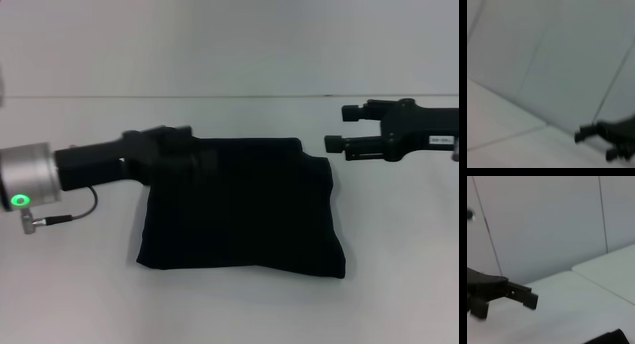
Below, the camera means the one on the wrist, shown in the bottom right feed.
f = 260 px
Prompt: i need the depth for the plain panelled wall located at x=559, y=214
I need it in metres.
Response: 0.868

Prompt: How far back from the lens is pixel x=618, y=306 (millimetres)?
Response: 593

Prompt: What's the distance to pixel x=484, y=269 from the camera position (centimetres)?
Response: 82.5

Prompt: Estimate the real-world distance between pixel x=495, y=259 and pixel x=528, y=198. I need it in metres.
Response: 0.213

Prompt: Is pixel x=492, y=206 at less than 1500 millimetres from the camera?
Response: Yes.

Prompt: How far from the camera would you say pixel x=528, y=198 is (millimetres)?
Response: 817

